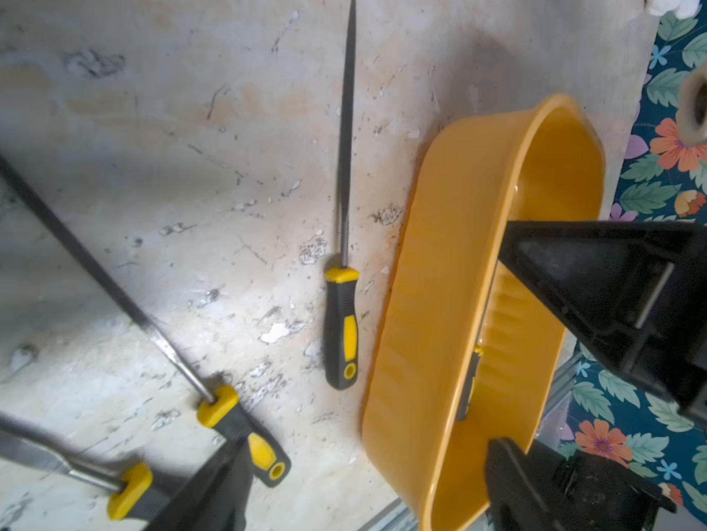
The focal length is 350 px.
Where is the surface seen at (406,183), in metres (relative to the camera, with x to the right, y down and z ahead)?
(0.032, -0.045, 0.202)

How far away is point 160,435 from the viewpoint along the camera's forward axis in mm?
145

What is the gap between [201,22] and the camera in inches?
4.68

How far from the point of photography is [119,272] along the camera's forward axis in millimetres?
122

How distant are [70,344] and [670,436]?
0.774 m

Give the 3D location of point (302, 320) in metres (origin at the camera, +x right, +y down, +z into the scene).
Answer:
(-0.025, 0.026, 0.177)

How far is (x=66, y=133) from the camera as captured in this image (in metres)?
0.105

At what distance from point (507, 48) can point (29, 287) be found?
28.7 centimetres

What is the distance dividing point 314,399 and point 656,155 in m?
0.643

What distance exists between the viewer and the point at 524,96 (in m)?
0.270

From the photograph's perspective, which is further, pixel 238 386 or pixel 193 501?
pixel 238 386

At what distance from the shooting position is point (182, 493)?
0.076m

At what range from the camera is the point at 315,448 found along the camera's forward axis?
0.678ft

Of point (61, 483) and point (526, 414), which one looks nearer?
point (61, 483)

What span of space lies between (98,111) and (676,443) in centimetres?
79.5

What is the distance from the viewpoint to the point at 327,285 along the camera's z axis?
179mm

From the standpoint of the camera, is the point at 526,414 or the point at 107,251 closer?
the point at 107,251

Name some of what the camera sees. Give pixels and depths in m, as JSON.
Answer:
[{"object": "paired files", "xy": [223, 409], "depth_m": 0.146}, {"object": "lone file", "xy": [341, 324], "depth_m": 0.176}, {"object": "table", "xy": [111, 109], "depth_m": 0.110}]
